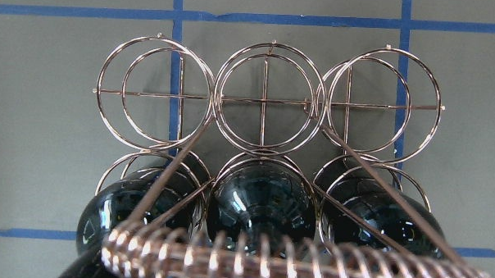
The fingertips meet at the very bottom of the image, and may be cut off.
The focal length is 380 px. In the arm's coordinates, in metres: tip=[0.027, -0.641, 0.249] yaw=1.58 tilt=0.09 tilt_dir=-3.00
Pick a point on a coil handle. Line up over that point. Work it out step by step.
Coil handle: at (301, 273)
Spot straight below the gripper: (282, 265)
Gap right in the image ~ 0.004 m
Gap up in the image ~ 0.014 m (measured in the arm's xy plane; from this camera angle, the point appears below the landing spot)
Image right, in the arm's axes = (cos(yaw), sin(yaw)) = (cos(1.58), sin(1.58)) = (-0.009, 1.000)
Image up, in the arm's axes = (-sin(yaw), cos(yaw)) = (-1.000, -0.009)
Move = gap right * image right + gap up * image up = 0.004 * (-0.009, 1.000) + 0.014 * (-1.000, -0.009) = (-0.014, 0.004) m
Goal = tip + move = (0.027, -0.641) + (-0.014, 0.004) = (0.013, -0.637) m
Distance to move = sqrt((-0.014)**2 + 0.004**2) = 0.015 m
Lined up already (within 0.02 m)? 0.015 < 0.02, so yes
